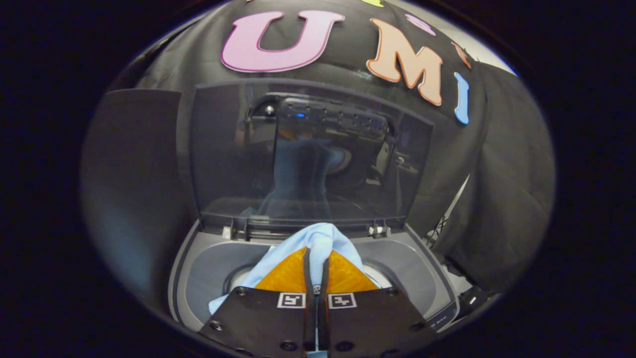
Question: does point column 450, row 153 sit closer to the lens than point column 332, row 210 does
Answer: No.

Question: So how far away from us is point column 442, row 206 in this picture, in millimeters?
Answer: 653 millimeters.

Question: Say the depth of point column 355, row 106. (Unit: millimeters)
Answer: 173 millimeters.

Question: What distance separates point column 376, row 294 from the camera, in millimeters?
Answer: 60 millimeters.

Question: What's the length of the vector from point column 332, row 210 to point column 355, row 106, in millimeters?
Answer: 173 millimeters.

Question: Find the distance between point column 237, row 256 and the camera. (Unit: millimeters)
Answer: 184 millimeters.

Question: the depth at point column 361, row 137, in millimeters?
Answer: 193 millimeters.

